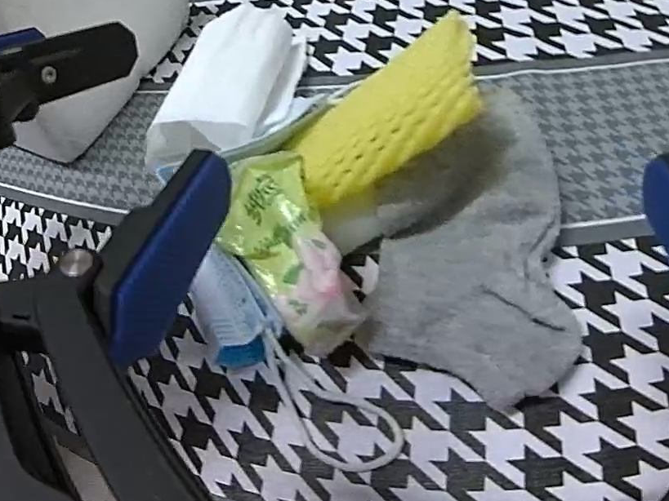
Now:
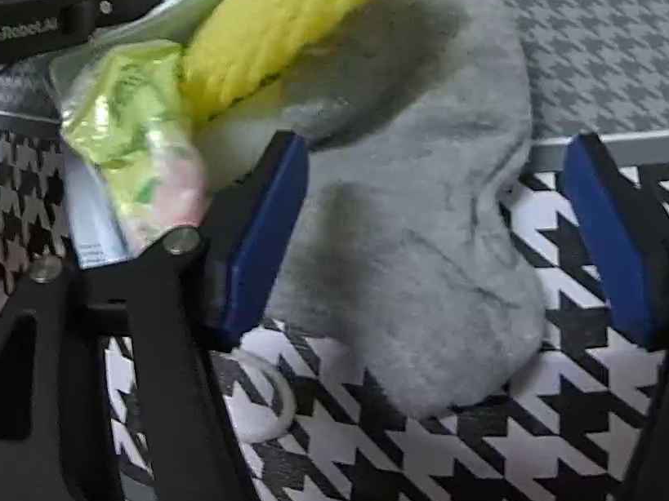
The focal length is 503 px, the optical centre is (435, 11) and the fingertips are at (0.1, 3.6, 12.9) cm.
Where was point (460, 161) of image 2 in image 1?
[512, 238]
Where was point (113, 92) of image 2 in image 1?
[250, 198]
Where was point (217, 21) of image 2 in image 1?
[323, 141]
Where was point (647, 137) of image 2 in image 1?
[640, 218]
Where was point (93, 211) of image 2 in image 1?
[234, 292]
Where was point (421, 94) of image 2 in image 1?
[480, 193]
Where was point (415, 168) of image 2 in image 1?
[479, 244]
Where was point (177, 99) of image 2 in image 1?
[305, 201]
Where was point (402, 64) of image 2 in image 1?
[465, 173]
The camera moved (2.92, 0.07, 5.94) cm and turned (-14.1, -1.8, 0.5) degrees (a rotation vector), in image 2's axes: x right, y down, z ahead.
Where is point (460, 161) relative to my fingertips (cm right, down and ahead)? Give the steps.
In image 1: (512, 238)
Lens distortion: too large to triangulate
Estimated depth ~ 13.2 cm
Right of the camera ~ 0.7 cm
Down from the camera ~ 4.1 cm
From the fingertips = (right, down, depth) - fingertips = (0.7, 4.1, 13.2) - (0.1, 3.6, 12.9) = (0.6, 0.5, 0.3) cm
Between the fingers? yes
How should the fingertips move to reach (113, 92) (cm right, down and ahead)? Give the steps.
In image 1: (250, 198)
Lens distortion: too large to triangulate
Estimated depth ~ 11.7 cm
Right of the camera ~ -8.9 cm
Down from the camera ~ 2.2 cm
From the fingertips = (right, down, depth) - fingertips = (-8.9, 2.2, 11.7) - (0.1, 3.6, 12.9) = (-9.0, -1.4, -1.2) cm
Between the fingers? no
